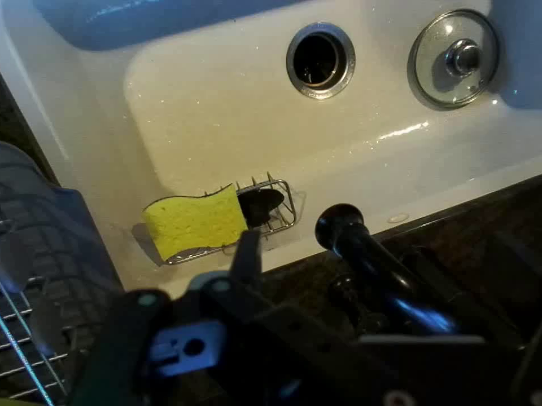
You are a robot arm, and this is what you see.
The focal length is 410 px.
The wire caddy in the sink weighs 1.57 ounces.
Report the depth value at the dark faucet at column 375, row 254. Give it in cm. 23.6
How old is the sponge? Can't tell from the photo.
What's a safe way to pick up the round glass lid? Grip it by its central knob and lift gently, so the glass doesn't knock against the sink.
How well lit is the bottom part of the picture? Poorly; it's very dark.
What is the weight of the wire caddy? The wire caddy weighs 1.57 ounces.
